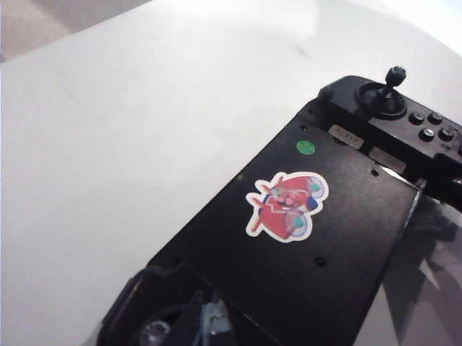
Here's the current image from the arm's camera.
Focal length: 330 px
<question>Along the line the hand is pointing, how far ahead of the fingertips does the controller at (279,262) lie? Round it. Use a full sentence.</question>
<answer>Projected onto the approach axis, the distance from the fingertips to the controller at (279,262) comes to 0.04 meters.</answer>
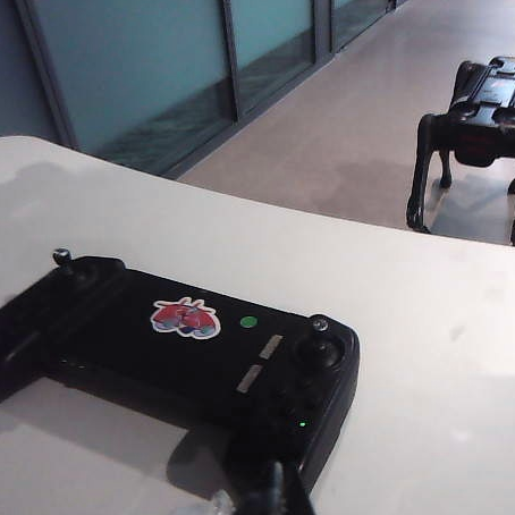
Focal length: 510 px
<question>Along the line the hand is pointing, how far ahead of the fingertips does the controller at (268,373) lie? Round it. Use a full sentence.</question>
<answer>Projected onto the approach axis, the distance from the fingertips to the controller at (268,373) comes to 0.14 meters.</answer>
